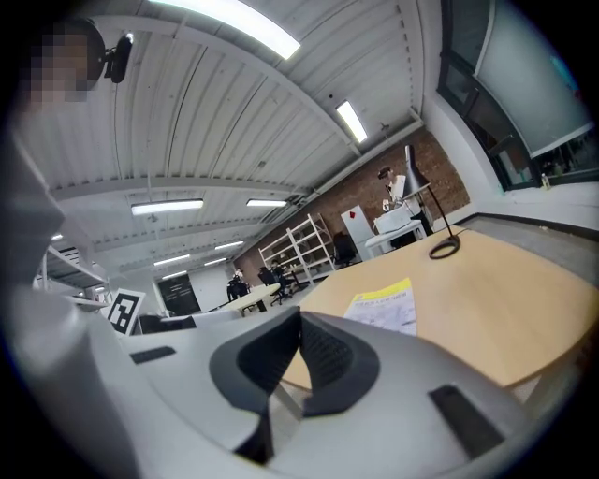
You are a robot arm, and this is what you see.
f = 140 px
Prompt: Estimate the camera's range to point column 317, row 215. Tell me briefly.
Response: 4.57 m, roughly.

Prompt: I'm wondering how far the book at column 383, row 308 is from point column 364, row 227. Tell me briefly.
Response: The distance is about 3.22 m.

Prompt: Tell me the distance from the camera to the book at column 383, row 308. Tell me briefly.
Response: Estimated at 0.30 m.

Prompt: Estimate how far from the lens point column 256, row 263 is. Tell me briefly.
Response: Point column 256, row 263 sits about 5.54 m away.

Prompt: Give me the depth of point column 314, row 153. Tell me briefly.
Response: Its depth is about 2.83 m.

